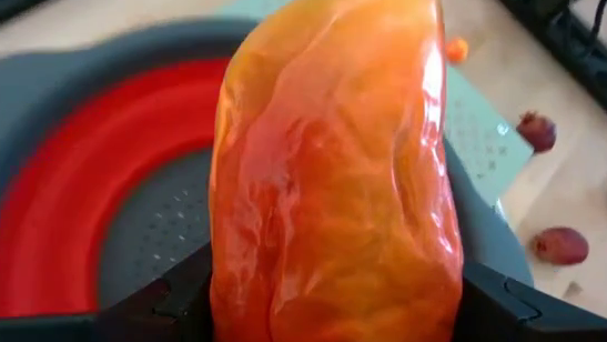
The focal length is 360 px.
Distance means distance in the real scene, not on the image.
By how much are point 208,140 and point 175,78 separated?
3.9 centimetres

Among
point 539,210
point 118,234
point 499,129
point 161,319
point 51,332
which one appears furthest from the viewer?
point 539,210

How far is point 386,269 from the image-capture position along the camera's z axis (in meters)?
0.066

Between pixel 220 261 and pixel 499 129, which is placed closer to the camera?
pixel 220 261

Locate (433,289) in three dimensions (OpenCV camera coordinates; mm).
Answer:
(25, 23, 69)

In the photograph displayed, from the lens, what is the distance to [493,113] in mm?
283

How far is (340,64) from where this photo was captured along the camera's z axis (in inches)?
2.84

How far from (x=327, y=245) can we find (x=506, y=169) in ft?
0.824

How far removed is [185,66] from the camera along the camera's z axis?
0.156m

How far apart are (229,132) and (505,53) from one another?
1.869 ft

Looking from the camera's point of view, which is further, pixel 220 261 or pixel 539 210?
pixel 539 210

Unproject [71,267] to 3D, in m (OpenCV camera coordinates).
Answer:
(-0.100, 0.041, 0.148)

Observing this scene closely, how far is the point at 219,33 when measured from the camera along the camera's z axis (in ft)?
0.497

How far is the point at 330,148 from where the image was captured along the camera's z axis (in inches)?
2.71

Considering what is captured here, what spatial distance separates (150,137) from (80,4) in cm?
31.9

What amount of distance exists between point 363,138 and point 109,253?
0.490 feet

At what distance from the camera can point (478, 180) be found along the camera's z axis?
261mm

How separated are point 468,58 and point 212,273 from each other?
1.734 feet

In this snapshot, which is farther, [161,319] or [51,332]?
[161,319]

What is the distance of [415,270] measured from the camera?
68 mm

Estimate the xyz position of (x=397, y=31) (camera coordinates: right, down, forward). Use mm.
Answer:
(19, -29, 76)

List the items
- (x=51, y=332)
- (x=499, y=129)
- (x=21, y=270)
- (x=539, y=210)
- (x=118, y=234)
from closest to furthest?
1. (x=51, y=332)
2. (x=21, y=270)
3. (x=118, y=234)
4. (x=499, y=129)
5. (x=539, y=210)

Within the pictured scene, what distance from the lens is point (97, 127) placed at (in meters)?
0.148
